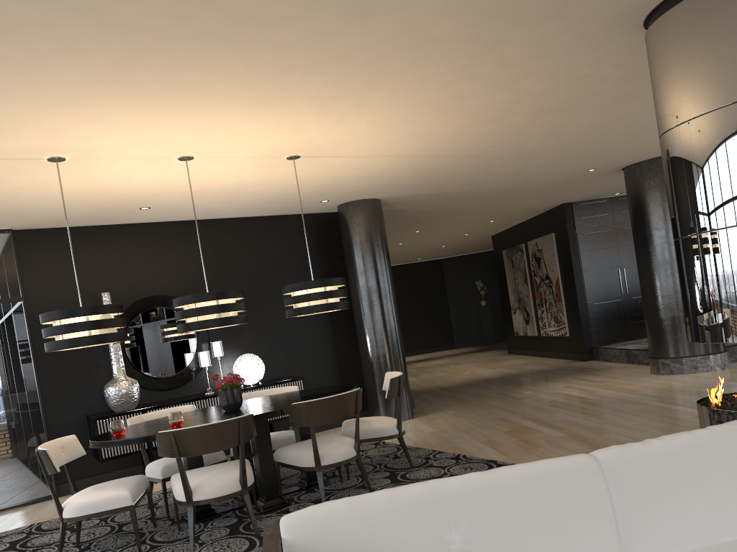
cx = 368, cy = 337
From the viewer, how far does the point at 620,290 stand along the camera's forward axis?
10946mm

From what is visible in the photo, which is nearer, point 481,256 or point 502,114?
point 502,114

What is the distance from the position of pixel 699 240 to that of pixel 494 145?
296 centimetres

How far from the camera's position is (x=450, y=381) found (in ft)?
36.3

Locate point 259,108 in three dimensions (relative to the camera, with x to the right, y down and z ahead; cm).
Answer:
(-69, -145, 405)

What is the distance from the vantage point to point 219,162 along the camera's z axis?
5.11 metres

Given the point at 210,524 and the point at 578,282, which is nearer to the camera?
the point at 210,524

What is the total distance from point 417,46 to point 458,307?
51.5 ft

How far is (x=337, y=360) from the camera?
811 centimetres

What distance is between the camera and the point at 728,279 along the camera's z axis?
326cm

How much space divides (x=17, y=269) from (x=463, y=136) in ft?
14.8

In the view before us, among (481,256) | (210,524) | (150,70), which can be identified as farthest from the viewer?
(481,256)

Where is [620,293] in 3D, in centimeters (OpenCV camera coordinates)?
(433, -75, 1095)

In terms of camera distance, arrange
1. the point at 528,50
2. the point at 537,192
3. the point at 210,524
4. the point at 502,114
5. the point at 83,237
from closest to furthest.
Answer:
1. the point at 528,50
2. the point at 210,524
3. the point at 502,114
4. the point at 83,237
5. the point at 537,192

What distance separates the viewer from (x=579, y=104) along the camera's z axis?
5062 millimetres

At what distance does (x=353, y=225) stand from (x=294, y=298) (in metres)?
2.79

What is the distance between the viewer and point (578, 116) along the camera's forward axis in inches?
214

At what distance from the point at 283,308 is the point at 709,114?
5.39 metres

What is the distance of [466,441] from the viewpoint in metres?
6.07

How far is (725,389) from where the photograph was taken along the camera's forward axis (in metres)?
3.75

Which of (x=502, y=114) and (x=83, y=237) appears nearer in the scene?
(x=502, y=114)

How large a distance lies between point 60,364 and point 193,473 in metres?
2.99

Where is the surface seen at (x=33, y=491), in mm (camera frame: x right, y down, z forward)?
(-3337, 1548, 6329)
